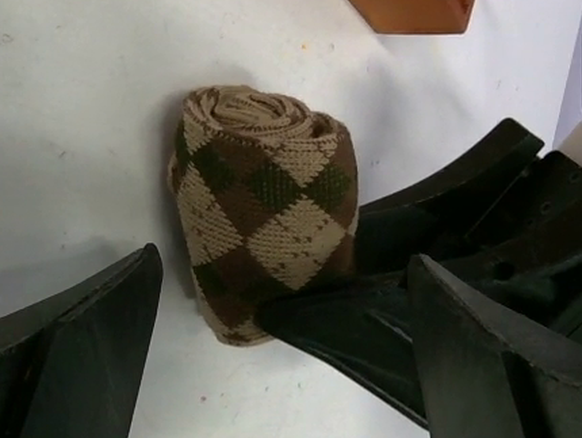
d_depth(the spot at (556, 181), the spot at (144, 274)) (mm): 61
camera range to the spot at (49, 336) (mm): 86
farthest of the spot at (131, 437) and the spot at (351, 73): spot at (351, 73)
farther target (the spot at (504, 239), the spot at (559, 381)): spot at (504, 239)
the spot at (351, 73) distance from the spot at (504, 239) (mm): 113
